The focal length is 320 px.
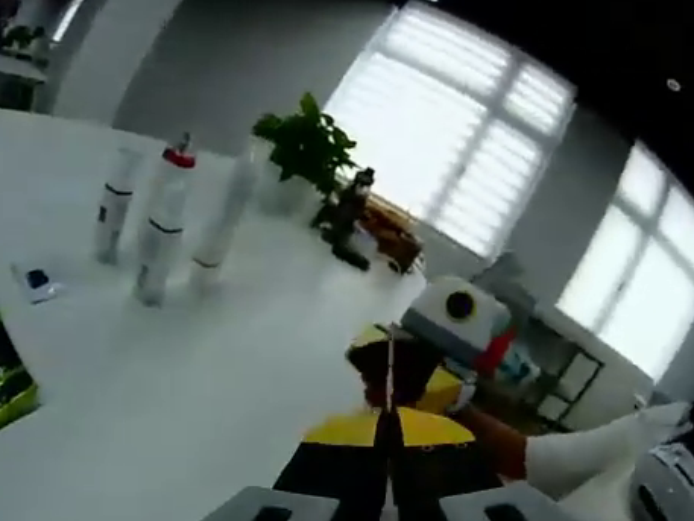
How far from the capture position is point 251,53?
7.535ft

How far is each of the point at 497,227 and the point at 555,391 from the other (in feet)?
4.306

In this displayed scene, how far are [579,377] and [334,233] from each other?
7.804ft

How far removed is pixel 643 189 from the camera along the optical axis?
178.0 centimetres

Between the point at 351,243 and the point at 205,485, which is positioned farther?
the point at 351,243

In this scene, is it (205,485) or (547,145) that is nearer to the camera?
(205,485)

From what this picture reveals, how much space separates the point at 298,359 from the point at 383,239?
2.574ft

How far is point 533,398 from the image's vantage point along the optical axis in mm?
1872

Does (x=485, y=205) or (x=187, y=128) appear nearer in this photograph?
(x=485, y=205)

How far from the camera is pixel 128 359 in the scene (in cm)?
20.2

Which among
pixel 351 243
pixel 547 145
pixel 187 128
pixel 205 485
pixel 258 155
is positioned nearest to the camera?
pixel 205 485

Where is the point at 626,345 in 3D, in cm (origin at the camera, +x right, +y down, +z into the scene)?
(238.2, 74.8, 192.5)

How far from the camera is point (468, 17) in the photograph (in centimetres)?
194.3

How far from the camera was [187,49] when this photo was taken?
237.4 centimetres

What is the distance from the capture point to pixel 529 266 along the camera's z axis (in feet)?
6.908

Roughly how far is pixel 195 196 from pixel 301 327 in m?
0.446

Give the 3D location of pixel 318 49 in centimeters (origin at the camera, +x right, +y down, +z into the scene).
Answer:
(-27.9, -170.3, 220.4)

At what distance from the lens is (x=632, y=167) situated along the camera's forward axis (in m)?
1.789

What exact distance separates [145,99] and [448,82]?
9.438 ft

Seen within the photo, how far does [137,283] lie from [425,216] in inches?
84.23

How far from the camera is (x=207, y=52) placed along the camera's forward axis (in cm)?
235.5

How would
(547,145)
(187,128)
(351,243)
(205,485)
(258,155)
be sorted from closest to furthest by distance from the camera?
(205,485)
(258,155)
(351,243)
(547,145)
(187,128)

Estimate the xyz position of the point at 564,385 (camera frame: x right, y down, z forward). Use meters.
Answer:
(1.695, 1.002, 1.989)
